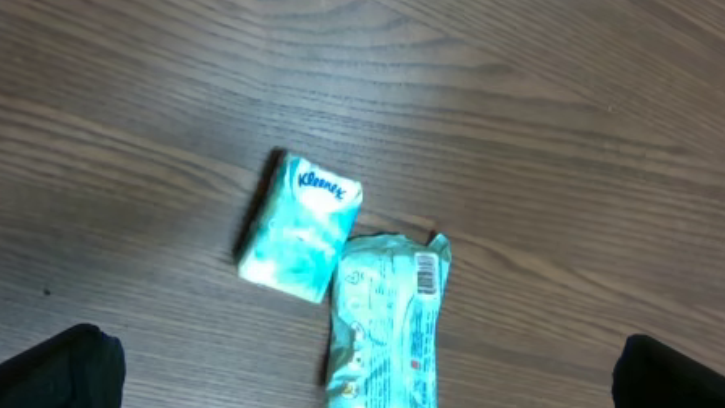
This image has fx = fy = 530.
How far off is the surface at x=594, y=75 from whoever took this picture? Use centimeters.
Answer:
38.5
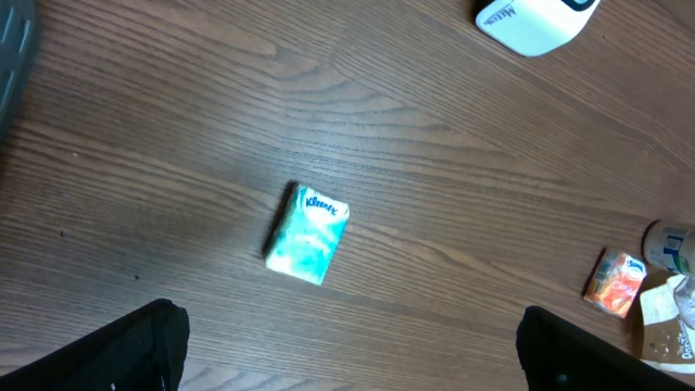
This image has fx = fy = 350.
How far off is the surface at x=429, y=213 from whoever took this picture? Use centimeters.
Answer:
36.8
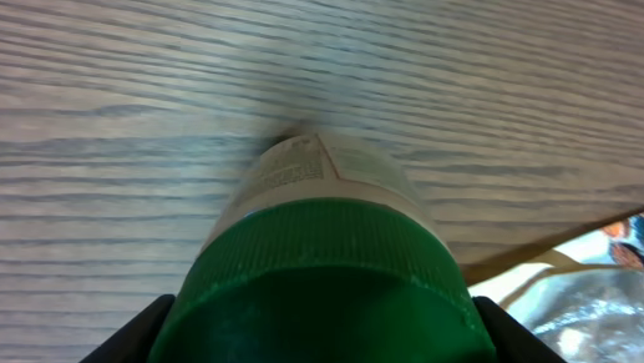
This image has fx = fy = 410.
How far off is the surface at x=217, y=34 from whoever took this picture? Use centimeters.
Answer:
16.5
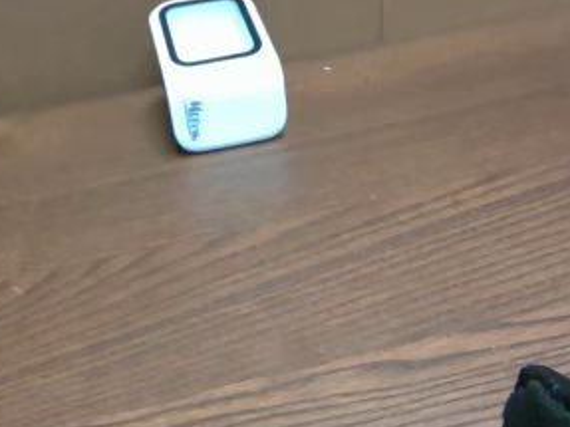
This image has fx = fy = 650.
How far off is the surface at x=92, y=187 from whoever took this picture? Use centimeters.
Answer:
46.4
